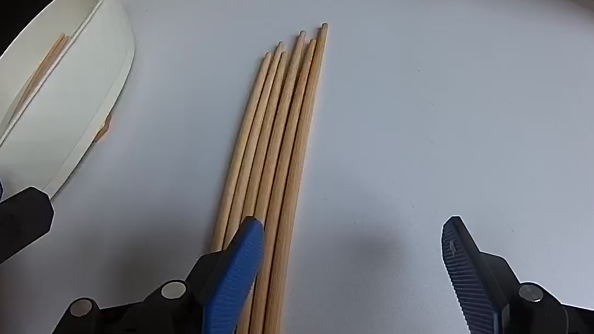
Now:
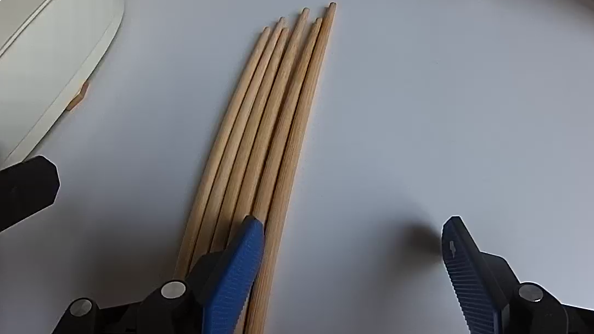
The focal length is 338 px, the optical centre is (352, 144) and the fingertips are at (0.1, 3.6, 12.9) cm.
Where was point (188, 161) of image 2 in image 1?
[208, 182]
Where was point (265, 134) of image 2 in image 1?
[274, 150]
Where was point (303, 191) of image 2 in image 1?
[310, 199]
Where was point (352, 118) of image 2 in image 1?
[347, 128]
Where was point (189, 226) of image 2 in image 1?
[215, 237]
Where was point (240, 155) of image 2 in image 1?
[253, 171]
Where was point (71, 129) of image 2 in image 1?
[98, 159]
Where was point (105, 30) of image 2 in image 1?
[120, 66]
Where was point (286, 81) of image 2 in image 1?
[288, 100]
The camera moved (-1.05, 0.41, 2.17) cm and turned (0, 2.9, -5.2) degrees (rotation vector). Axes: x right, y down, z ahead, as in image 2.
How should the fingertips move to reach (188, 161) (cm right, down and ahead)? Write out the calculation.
Same point in image 1: (208, 182)
Lens distortion: too large to triangulate
Depth by eye ≈ 15.1 cm
Right of the camera ≈ -8.0 cm
Down from the camera ≈ 0.8 cm
Offset = (right, down, depth) - fingertips = (-8.0, 0.8, 15.1) - (0.1, 3.6, 12.9) = (-8.1, -2.8, 2.2) cm
Between the fingers? no
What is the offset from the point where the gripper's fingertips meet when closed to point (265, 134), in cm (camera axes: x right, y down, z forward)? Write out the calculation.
Same point in image 1: (274, 150)
Lens distortion: small
With the camera's turn undone = (274, 150) rotated by (0, -2.9, 5.2) degrees = (256, 142)
Disparity in x = 256 - 265 = -9 px, too small to triangulate
Depth by eye ≈ 15.2 cm
Right of the camera = (x - centre x) · depth / focal length = (265 - 352) · 15.2 / 338 = -3.9 cm
Down from the camera = (y - centre y) · depth / focal length = (134 - 144) · 15.2 / 338 = -0.4 cm
Offset = (right, down, depth) - fingertips = (-3.9, -0.4, 15.2) - (0.1, 3.6, 12.9) = (-4.0, -4.0, 2.3) cm
Between the fingers? no
